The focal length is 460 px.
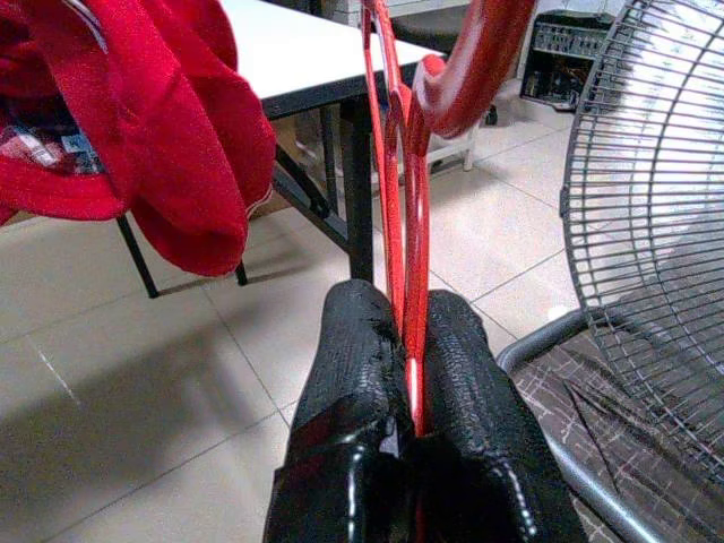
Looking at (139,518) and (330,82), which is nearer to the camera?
(330,82)

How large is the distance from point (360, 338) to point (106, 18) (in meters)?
0.248

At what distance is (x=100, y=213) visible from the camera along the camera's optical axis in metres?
0.285

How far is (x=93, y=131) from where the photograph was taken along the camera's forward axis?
0.829 ft

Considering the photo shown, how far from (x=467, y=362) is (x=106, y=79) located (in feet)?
0.858

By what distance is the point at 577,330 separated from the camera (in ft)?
1.689

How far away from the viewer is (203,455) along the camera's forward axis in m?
0.876

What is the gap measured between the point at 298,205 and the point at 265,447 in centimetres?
49.4

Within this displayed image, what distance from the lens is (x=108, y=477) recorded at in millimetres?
855

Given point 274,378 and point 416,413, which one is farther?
point 274,378

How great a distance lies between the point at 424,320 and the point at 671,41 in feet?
1.084

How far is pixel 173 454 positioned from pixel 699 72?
95.8 centimetres

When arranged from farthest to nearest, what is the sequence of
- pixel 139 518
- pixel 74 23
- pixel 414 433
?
pixel 139 518
pixel 74 23
pixel 414 433

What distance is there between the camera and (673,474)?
0.379m

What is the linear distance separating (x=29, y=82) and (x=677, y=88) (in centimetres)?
40.3

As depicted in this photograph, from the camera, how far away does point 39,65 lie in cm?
26.8

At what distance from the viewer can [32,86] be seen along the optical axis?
0.900 feet

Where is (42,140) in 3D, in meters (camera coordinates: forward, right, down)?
(0.285, -0.195, -0.077)

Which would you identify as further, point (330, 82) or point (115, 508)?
point (115, 508)

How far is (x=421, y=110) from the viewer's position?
6.6 centimetres

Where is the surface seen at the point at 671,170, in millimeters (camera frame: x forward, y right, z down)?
(330, 231, -69)

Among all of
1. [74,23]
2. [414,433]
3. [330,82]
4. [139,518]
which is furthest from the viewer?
[139,518]

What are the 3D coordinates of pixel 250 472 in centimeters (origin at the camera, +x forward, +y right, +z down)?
(84.4, -19.5, 38.5)
